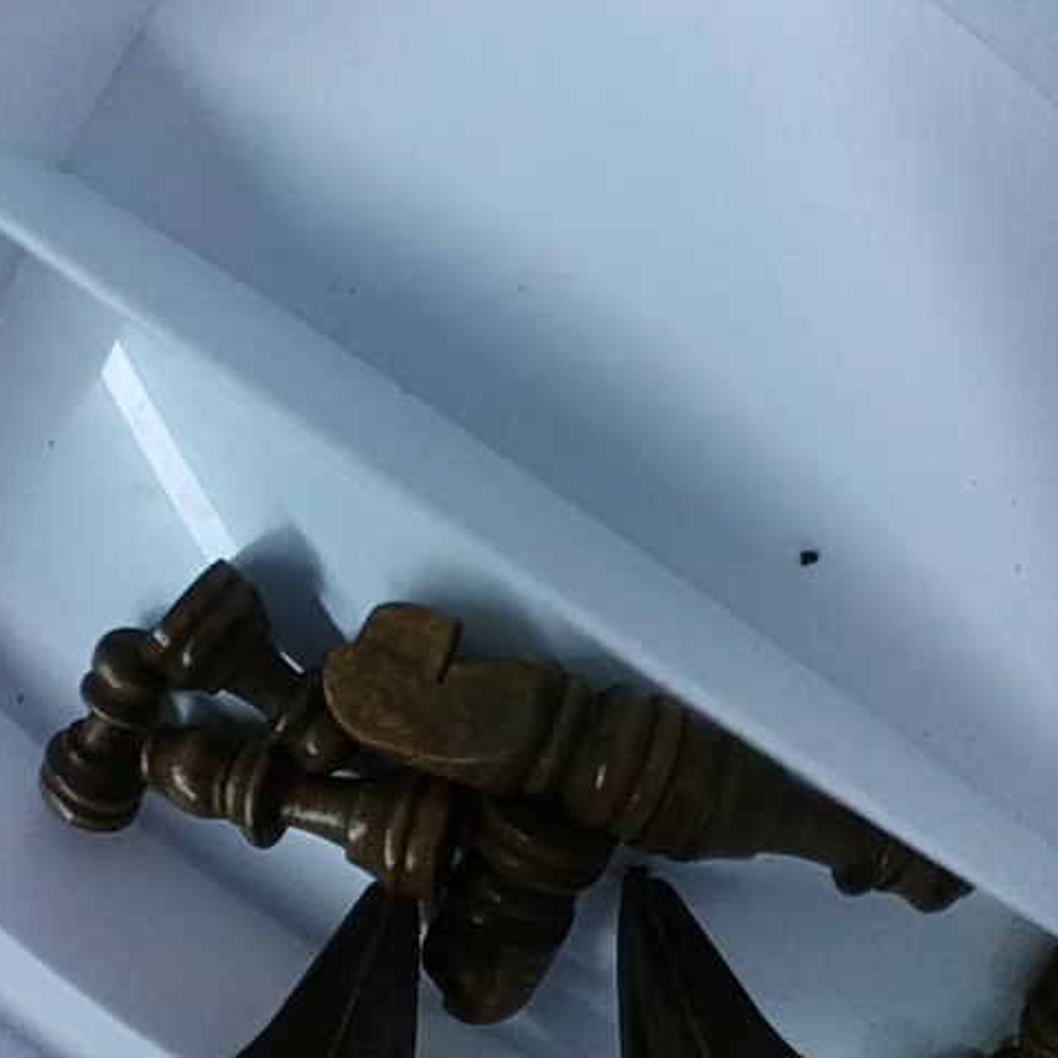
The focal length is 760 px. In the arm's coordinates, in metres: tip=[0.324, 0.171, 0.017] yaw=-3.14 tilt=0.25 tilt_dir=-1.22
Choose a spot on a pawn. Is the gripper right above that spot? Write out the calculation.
Pawn: pixel (503, 920)
Where the gripper would land: (518, 913)
Gap right in the picture ≈ -0.001 m
Gap up in the picture ≈ 0.008 m
Picture right, in the arm's axes = (cos(yaw), sin(yaw)) = (cos(-3.14), sin(-3.14)) = (-1.000, -0.002)
Picture up, in the arm's axes = (-sin(yaw), cos(yaw)) = (0.002, -1.000)
Move = gap right * picture right + gap up * picture up = -0.001 * (-1.000, -0.002) + 0.008 * (0.002, -1.000) = (0.001, -0.008) m
Target = tip + move = (0.324, 0.171) + (0.001, -0.008) = (0.325, 0.163) m
Distance to move = sqrt(0.001^2 + (-0.008)^2) = 0.008 m
Lined up (within 0.02 m)? 0.008 < 0.02, so yes
